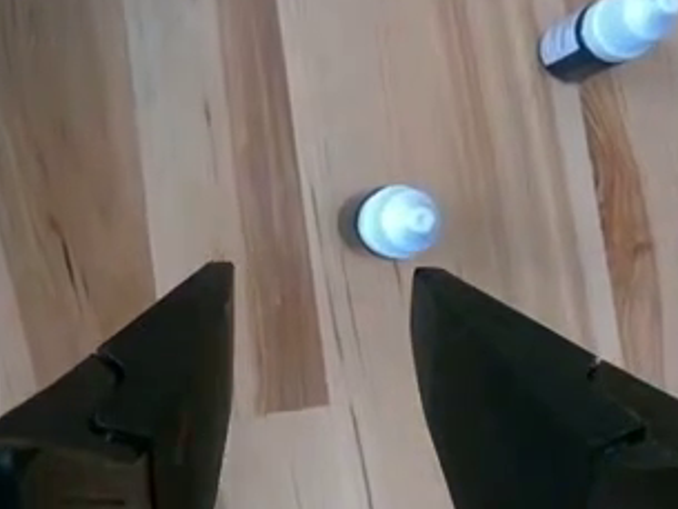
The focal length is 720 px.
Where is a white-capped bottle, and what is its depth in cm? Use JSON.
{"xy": [610, 34], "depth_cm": 18.4}
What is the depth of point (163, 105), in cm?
20.4
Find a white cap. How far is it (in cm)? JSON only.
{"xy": [396, 216], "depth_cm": 16.9}
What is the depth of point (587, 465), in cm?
6.2
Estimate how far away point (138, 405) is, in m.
0.06
